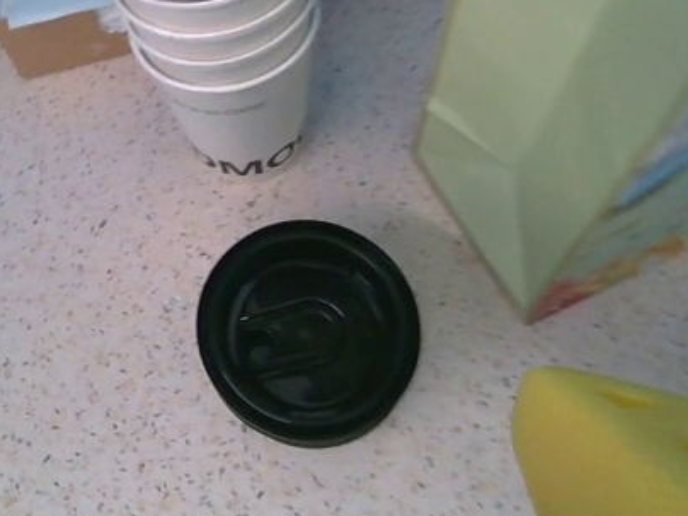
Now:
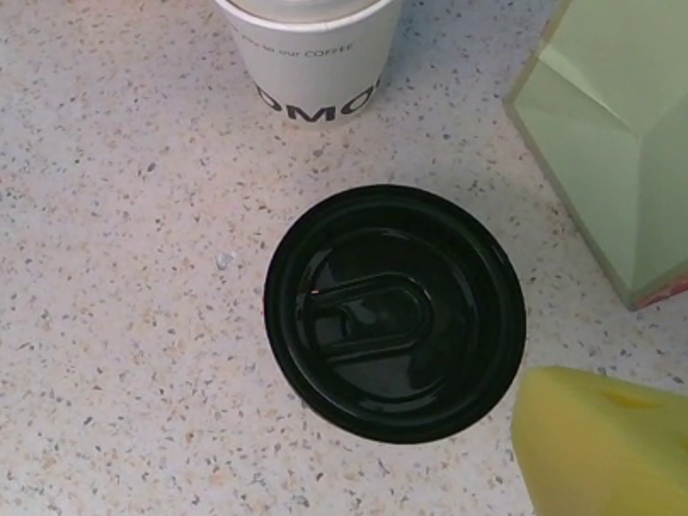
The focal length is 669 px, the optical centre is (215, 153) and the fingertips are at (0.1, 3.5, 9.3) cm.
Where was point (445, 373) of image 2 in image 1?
[359, 381]
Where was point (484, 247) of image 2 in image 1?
[384, 269]
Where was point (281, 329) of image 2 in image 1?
[214, 353]
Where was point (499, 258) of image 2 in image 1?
[397, 277]
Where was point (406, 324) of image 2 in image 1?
[323, 341]
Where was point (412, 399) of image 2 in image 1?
[333, 405]
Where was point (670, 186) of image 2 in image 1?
[538, 212]
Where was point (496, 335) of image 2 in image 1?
[396, 343]
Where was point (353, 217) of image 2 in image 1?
[272, 250]
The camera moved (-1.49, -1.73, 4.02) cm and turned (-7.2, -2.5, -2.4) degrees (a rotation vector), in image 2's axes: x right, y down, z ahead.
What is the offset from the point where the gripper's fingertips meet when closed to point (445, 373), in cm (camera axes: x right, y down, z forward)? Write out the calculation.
In image 1: (359, 381)
Lens distortion: small
With the camera's turn undone = (359, 381) rotated by (7.2, 2.5, 2.4) degrees = (377, 299)
Disparity in y = 299 - 373 = -74 px
Pixels from centre = 299 - 153 = 146 px
Depth = (focal length * move down - pixels from centre * move ahead) / disparity = (669 * (-1.73) - 146 * 4.02) / (-74) = (-1157.37 - 586.92) / (-74) = -1744.29 / (-74) = 23.6 cm
Right of the camera = (x - centre x) * depth / focal length = (445 - 215) * 23.6 / 669 = 8.1 cm
Down from the camera = (y - centre y) * depth / focal length = (373 - 153) * 23.6 / 669 = 7.8 cm
From the fingertips = (right, down, depth) - fingertips = (8.1, 7.8, 23.6) - (0.1, 3.5, 9.3) = (8.0, 4.3, 14.3) cm
Is that point where the fingertips would close? no
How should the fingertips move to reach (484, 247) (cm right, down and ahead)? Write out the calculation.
In image 1: (384, 269)
Lens distortion: small
With the camera's turn undone = (384, 269) rotated by (7.2, 2.5, 2.4) degrees = (409, 192)
Disparity in x = 409 - 484 = -75 px
Pixels from centre = 409 - 215 = 194 px
Depth = (focal length * move right - pixels from centre * move ahead) / disparity = (669 * (-1.49) - 194 * 4.02) / (-75) = (-996.81 - 779.88) / (-75) = -1776.69 / (-75) = 23.7 cm
Right of the camera = (x - centre x) * depth / focal length = (484 - 215) * 23.7 / 669 = 9.5 cm
Down from the camera = (y - centre y) * depth / focal length = (247 - 153) * 23.7 / 669 = 3.3 cm
From the fingertips = (right, down, depth) - fingertips = (9.5, 3.3, 23.7) - (0.1, 3.5, 9.3) = (9.4, -0.2, 14.4) cm
Is that point where the fingertips would close? no
